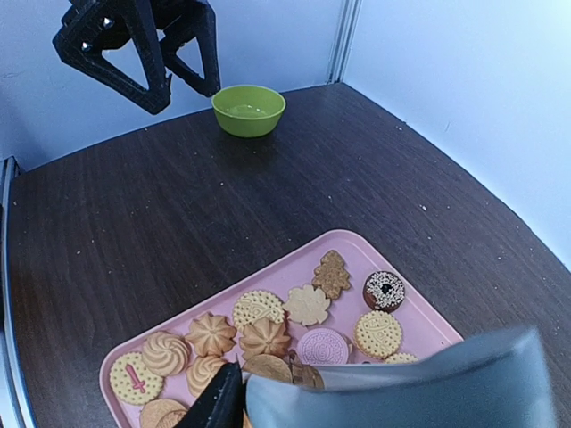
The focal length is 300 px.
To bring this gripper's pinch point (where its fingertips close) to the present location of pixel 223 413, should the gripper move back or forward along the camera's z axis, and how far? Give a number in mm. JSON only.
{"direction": "back", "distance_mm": 32}

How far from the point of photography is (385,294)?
284 mm

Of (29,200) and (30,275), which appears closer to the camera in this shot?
(30,275)

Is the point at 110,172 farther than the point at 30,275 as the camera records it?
Yes

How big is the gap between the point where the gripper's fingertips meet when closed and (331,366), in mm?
145

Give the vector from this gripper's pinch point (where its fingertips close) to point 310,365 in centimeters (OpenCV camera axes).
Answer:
(1.4, 6.9, 13.0)

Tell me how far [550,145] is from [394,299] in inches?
15.23

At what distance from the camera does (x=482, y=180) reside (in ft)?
1.633

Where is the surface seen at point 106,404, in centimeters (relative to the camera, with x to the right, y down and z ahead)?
(-15.7, 16.5, 19.0)

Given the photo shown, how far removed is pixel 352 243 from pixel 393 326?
0.354 ft

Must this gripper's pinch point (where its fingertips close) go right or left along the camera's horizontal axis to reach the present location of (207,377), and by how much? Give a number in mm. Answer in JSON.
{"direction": "left", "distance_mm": 68}

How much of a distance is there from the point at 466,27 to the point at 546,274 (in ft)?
1.438

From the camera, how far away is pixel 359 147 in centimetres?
48.4

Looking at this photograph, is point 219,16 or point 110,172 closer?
point 110,172

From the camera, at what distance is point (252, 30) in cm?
49.9

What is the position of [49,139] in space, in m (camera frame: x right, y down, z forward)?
(-0.400, -0.120, 0.383)

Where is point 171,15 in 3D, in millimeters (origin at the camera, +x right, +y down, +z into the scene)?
(-93, -154, 191)

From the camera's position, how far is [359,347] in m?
0.254

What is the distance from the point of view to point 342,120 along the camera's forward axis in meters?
0.536

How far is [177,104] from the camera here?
0.491 metres

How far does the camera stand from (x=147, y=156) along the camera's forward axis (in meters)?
0.400

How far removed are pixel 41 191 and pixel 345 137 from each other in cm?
48.7

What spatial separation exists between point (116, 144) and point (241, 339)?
359mm

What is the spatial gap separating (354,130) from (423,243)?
0.818ft

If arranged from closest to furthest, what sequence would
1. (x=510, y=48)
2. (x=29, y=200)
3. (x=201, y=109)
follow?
1. (x=29, y=200)
2. (x=510, y=48)
3. (x=201, y=109)

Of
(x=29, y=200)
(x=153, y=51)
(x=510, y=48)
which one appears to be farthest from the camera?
(x=510, y=48)

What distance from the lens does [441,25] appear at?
43.9 centimetres
